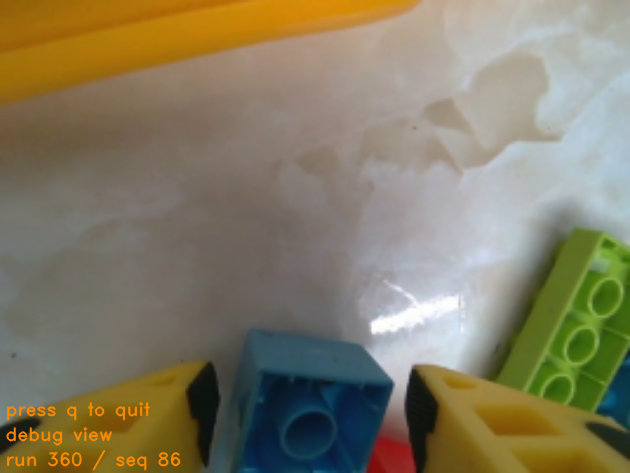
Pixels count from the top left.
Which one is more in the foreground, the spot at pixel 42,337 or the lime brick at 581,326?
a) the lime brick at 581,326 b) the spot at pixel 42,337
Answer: b
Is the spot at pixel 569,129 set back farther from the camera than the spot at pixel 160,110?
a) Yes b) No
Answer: a
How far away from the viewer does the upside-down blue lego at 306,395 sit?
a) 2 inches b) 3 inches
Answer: b
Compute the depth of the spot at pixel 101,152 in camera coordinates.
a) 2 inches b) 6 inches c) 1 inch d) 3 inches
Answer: d
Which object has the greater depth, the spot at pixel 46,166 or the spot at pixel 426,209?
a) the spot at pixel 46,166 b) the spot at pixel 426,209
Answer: b
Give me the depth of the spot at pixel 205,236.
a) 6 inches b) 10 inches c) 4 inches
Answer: c
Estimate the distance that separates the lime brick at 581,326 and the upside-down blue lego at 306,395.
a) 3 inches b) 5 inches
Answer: a
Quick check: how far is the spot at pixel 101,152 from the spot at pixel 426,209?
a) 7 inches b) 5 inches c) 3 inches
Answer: c
